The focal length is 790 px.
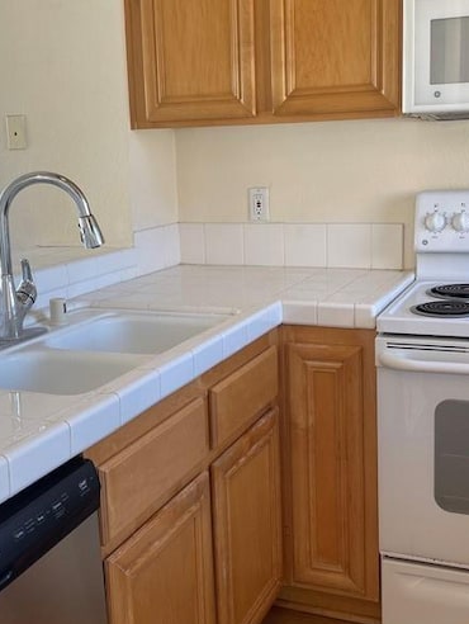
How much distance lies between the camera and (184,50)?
2.32 m

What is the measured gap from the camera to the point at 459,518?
6.41ft

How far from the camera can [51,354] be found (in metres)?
1.78

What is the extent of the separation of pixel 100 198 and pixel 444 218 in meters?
1.05

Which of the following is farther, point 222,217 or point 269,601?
point 222,217

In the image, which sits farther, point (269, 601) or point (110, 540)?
point (269, 601)

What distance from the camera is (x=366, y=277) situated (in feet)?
7.74

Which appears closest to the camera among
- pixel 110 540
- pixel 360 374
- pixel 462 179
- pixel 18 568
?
pixel 18 568

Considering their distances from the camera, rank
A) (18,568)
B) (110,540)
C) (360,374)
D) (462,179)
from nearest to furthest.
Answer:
(18,568), (110,540), (360,374), (462,179)

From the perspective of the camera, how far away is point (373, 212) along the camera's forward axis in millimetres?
2480

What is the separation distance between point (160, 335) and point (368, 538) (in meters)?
0.76

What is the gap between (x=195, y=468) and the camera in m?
1.65

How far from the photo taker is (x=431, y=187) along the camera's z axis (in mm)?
2404

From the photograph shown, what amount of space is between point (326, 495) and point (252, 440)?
33cm

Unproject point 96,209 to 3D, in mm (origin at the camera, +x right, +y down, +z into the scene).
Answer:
(-438, -325, 2515)

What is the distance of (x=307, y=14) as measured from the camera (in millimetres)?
2176

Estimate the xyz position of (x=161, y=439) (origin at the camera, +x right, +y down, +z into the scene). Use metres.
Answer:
(-0.14, 0.24, 1.50)

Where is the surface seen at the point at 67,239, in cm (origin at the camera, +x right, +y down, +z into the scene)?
(-54, -24, 255)

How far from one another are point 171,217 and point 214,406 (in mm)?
1142

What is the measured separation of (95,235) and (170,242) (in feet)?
3.59

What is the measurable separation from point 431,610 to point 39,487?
1.26 metres

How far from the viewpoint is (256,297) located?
2085mm
